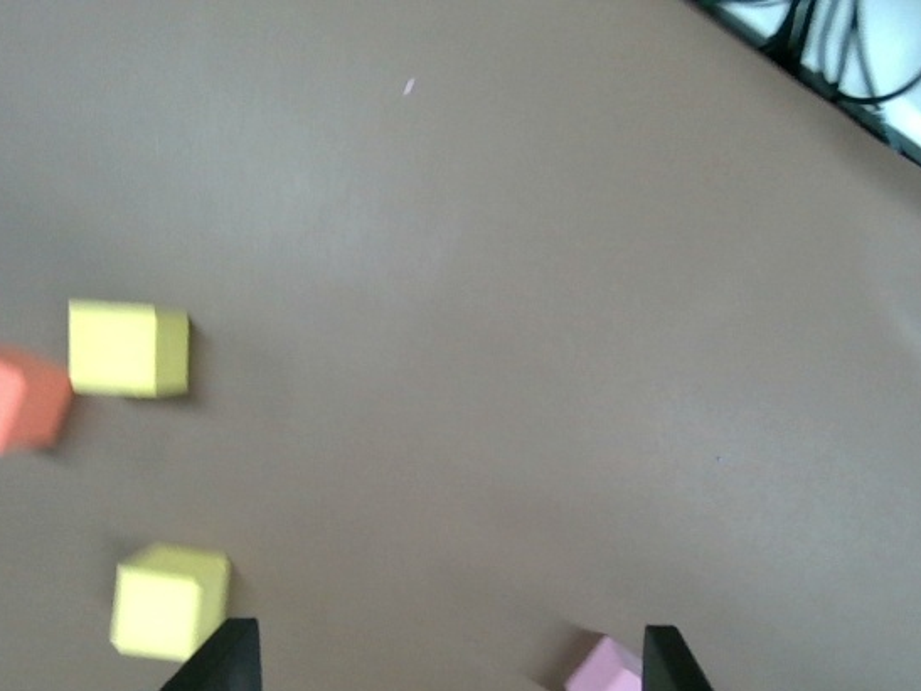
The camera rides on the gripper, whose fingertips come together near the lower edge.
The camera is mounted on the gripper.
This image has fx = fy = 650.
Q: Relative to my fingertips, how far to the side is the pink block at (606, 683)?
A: Right: 0.100 metres
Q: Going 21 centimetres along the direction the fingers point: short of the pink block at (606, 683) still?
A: Yes
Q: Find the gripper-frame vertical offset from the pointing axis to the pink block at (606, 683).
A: Down: 0.184 metres
